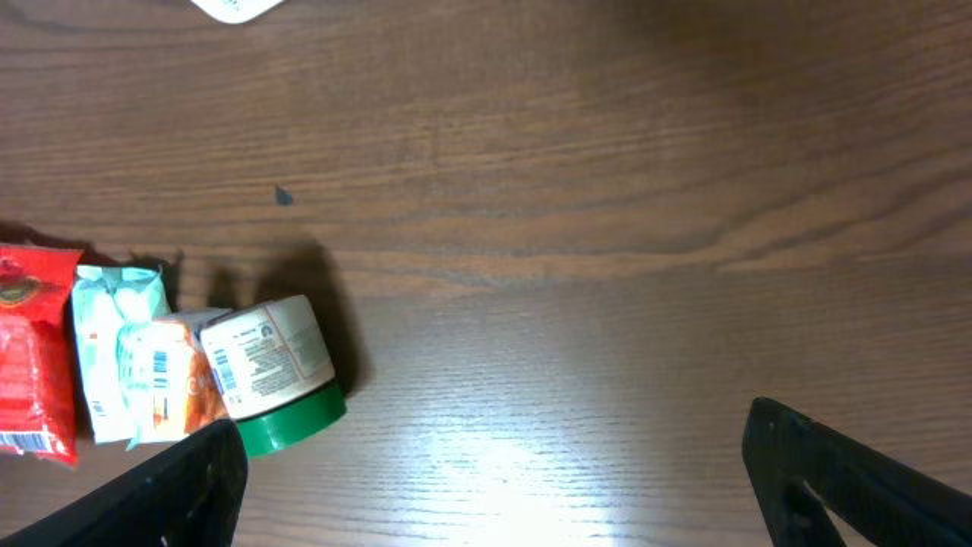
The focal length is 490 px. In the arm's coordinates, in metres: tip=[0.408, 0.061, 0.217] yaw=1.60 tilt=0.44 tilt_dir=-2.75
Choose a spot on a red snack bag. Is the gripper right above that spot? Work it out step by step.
Red snack bag: pixel (35, 268)
Spot straight below the gripper: (540, 321)
Gap right in the picture ≈ -0.364 m
Gap up in the picture ≈ 0.031 m
Picture right, in the arm's axes = (cos(yaw), sin(yaw)) = (cos(1.60), sin(1.60)) = (-0.029, 1.000)
Picture up, in the arm's axes = (-sin(yaw), cos(yaw)) = (-1.000, -0.029)
Move = gap right × picture right + gap up × picture up = -0.364 × (-0.029, 1.000) + 0.031 × (-1.000, -0.029) = (-0.020, -0.365) m
Goal = tip + move = (0.408, 0.061) + (-0.020, -0.365) = (0.388, -0.304) m
Distance to move = √((-0.020)² + (-0.365)²) = 0.366 m
Lined up (within 0.02 m)? 0.366 ≥ 0.02, so no
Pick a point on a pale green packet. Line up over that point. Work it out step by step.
Pale green packet: pixel (119, 294)
Spot straight below the gripper: (540, 321)
Gap right in the picture ≈ -0.290 m
Gap up in the picture ≈ 0.013 m
Picture right, in the arm's axes = (cos(yaw), sin(yaw)) = (cos(1.60), sin(1.60)) = (-0.029, 1.000)
Picture up, in the arm's axes = (-sin(yaw), cos(yaw)) = (-1.000, -0.029)
Move = gap right × picture right + gap up × picture up = -0.290 × (-0.029, 1.000) + 0.013 × (-1.000, -0.029) = (-0.005, -0.290) m
Goal = tip + move = (0.408, 0.061) + (-0.005, -0.290) = (0.403, -0.229) m
Distance to move = √((-0.005)² + (-0.290)²) = 0.290 m
Lined up to begin with (within 0.02 m)? 0.290 ≥ 0.02, so no
